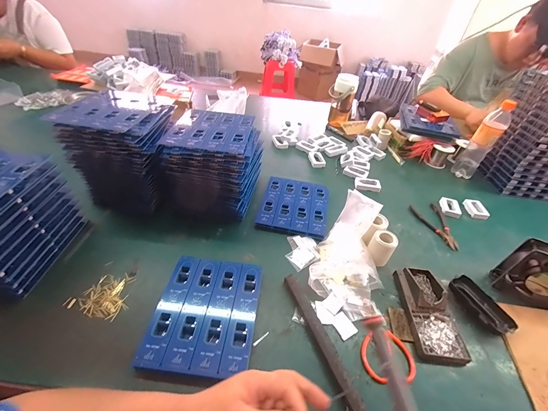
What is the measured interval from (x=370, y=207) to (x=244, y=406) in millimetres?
397

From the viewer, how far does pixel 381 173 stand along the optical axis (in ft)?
2.71

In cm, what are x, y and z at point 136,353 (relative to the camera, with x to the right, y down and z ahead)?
(-20.1, 21.8, 37.8)

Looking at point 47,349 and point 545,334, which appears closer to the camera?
point 47,349

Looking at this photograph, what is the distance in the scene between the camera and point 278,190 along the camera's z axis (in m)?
0.69

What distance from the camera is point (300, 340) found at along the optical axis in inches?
16.71

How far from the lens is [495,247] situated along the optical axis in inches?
24.72

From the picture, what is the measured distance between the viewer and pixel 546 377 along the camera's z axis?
0.40 meters

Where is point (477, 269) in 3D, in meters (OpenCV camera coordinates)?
(0.444, 0.140, 0.561)

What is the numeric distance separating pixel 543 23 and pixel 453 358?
1206 mm

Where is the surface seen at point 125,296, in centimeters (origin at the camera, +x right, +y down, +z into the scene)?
(-26.6, 16.2, 46.2)

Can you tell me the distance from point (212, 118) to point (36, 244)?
1.361 feet

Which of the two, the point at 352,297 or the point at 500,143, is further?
the point at 500,143

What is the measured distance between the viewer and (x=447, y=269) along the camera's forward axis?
1.783 feet

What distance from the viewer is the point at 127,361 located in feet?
1.25

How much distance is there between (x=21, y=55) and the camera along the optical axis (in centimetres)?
156.9

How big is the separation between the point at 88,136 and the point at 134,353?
15.68 inches

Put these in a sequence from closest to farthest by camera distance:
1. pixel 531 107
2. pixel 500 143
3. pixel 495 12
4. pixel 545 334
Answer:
pixel 545 334 < pixel 531 107 < pixel 500 143 < pixel 495 12

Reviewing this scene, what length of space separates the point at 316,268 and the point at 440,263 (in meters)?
0.28

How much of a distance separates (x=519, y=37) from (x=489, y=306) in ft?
3.65

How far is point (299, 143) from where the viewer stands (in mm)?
897

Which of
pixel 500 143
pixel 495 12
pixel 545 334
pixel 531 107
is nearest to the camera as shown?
pixel 545 334

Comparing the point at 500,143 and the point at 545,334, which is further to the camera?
the point at 500,143
